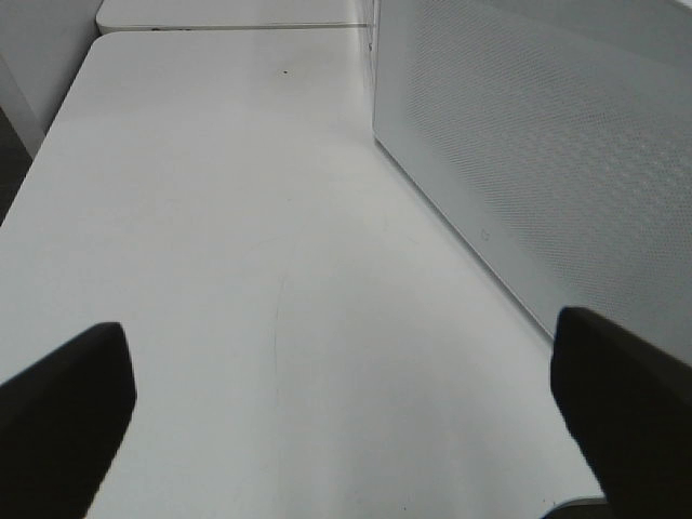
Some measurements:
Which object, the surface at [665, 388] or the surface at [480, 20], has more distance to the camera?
surface at [480, 20]
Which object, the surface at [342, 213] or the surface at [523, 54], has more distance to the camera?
surface at [342, 213]
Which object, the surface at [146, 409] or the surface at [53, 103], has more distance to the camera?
surface at [53, 103]
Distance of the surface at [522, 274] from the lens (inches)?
16.0
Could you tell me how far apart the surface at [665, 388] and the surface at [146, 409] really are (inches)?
13.9
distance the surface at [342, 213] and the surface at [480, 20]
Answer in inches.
8.2
